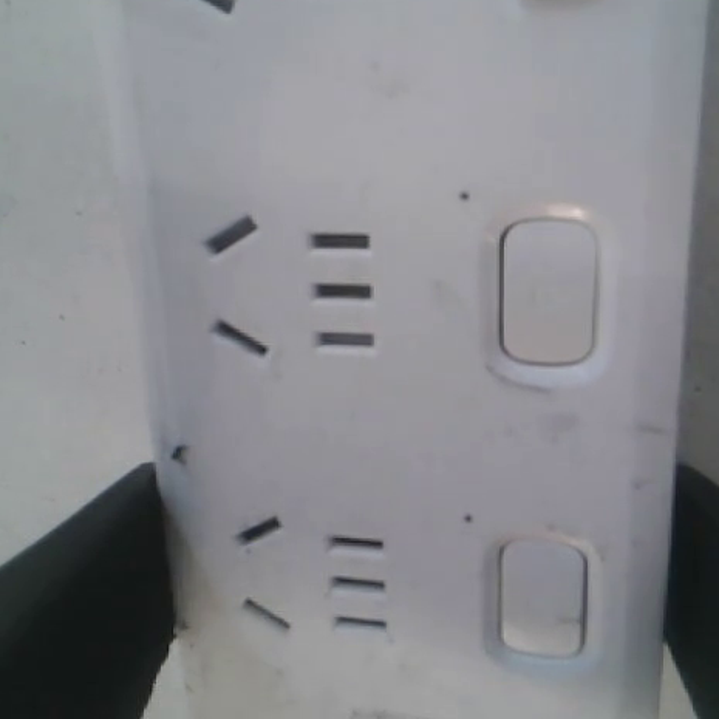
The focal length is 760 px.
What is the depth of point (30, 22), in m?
0.113
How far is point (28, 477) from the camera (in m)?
0.136
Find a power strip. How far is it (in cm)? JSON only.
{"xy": [410, 189], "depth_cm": 7.7}
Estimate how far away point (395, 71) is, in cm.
7.4
